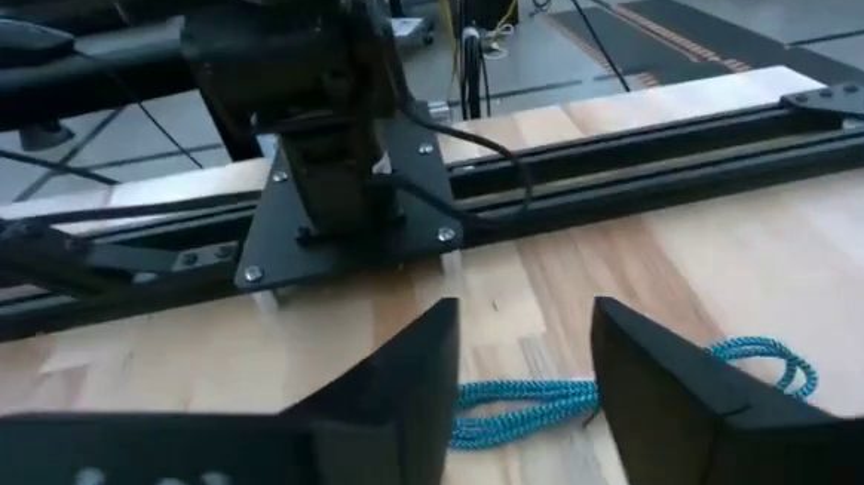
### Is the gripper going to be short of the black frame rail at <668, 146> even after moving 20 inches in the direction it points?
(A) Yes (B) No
(B) No

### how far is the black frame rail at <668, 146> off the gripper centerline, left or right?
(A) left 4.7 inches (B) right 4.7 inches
(B) right 4.7 inches

